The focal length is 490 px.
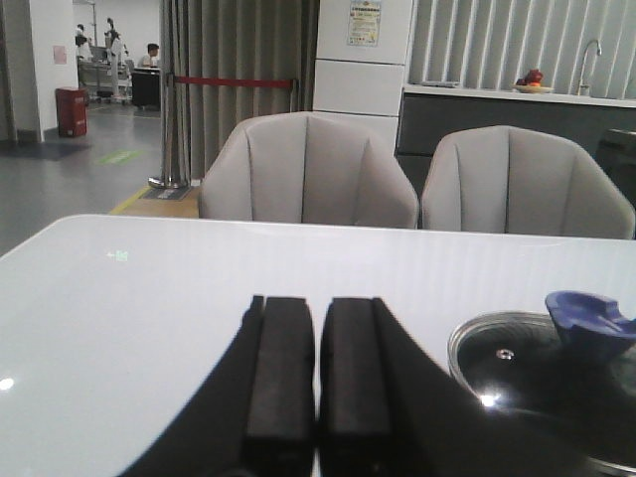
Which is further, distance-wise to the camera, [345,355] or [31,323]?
[31,323]

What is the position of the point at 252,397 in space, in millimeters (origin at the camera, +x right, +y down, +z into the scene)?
(-11, 30, 82)

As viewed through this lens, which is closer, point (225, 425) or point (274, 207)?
point (225, 425)

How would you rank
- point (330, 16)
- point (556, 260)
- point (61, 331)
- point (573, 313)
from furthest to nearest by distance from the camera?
point (330, 16)
point (556, 260)
point (61, 331)
point (573, 313)

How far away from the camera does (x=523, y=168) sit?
1184mm

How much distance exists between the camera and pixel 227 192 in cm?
104.5

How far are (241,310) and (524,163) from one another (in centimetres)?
88.2

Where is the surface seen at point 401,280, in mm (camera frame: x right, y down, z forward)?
(116, 87, 678)

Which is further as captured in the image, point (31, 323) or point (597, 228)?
point (597, 228)

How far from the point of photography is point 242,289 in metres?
0.618

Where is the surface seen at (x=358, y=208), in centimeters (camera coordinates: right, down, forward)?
(9.2, -2.3, 112.7)

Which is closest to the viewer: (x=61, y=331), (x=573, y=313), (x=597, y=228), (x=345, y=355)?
(x=345, y=355)

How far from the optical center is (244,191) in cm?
108.7

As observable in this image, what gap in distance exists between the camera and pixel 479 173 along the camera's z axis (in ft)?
3.839

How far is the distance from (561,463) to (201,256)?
2.206ft

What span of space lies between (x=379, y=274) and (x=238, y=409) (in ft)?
2.052

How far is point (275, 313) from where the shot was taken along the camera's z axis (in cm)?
10.4

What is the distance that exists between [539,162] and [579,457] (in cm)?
121.7

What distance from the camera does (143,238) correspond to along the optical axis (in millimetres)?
764

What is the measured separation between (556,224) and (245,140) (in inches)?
29.44

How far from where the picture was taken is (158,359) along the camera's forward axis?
466 mm

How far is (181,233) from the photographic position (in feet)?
2.609

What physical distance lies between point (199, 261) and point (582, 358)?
0.509 metres
